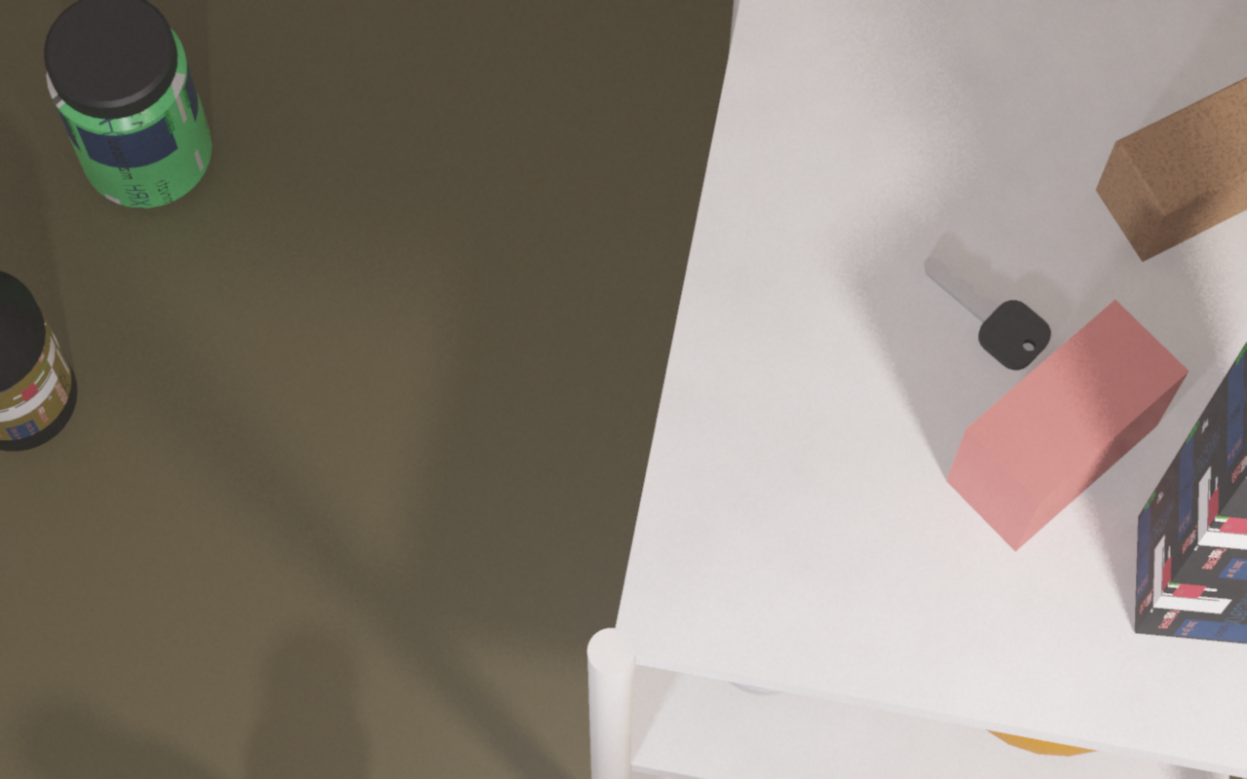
If I'm looking through this camera, how far away is the block seen at (1065,425)? Measure in inches.
Answer:
30.4 inches.
whats closer to the camera the jar seen at (128,100) or the key seen at (997,320)
Answer:
The key.
How far is the key seen at (997,320) away from point (926,727)? Measure in inches.
Answer:
7.2 inches.
depth of point (1171,327)
Measure in inches.
Answer:
32.9 inches.
How far off is point (254,458) from whoever took this picture? Measure in inches.
Answer:
45.4 inches.
whats closer to the camera point (926,727) or point (116,126)
Answer:
Point (926,727).
